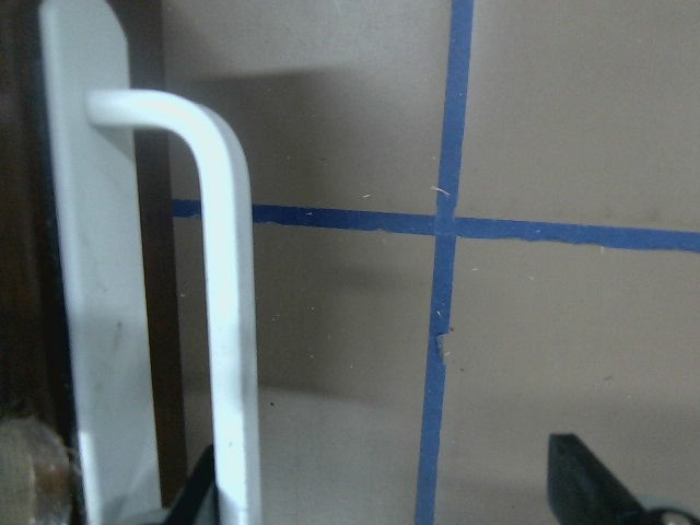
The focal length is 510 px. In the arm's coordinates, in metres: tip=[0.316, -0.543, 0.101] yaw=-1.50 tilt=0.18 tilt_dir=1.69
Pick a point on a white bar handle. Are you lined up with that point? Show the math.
White bar handle: pixel (113, 108)
Where the gripper would land: (413, 354)
Offset right in the image: about -0.067 m
Offset up in the image: about 0.103 m
Image right, in the arm's axes = (cos(yaw), sin(yaw)) = (cos(-1.50), sin(-1.50)) = (0.071, -0.997)
Image up, in the arm's axes = (-sin(yaw), cos(yaw)) = (0.997, 0.071)
Move = offset right * image right + offset up * image up = -0.067 * (0.071, -0.997) + 0.103 * (0.997, 0.071) = (0.098, 0.074) m
New position = tip + move = (0.316, -0.543) + (0.098, 0.074) = (0.414, -0.469) m
Distance to move = sqrt(0.098^2 + 0.074^2) = 0.123 m
Lined up (within 0.02 m)? 0.123 >= 0.02, so no
